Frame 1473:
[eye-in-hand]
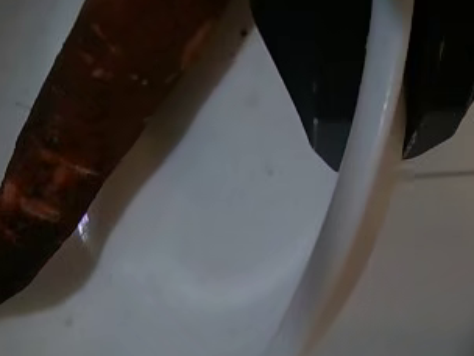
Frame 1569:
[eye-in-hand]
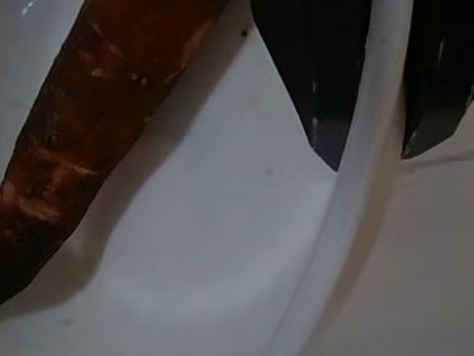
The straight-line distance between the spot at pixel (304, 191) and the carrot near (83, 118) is 50 millimetres.
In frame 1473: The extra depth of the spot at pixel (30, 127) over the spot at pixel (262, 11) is 75 millimetres.
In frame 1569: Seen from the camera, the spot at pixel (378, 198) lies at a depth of 73 millimetres.
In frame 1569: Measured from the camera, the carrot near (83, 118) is 137 millimetres away.
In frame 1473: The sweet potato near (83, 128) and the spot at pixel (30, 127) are 14 millimetres apart.
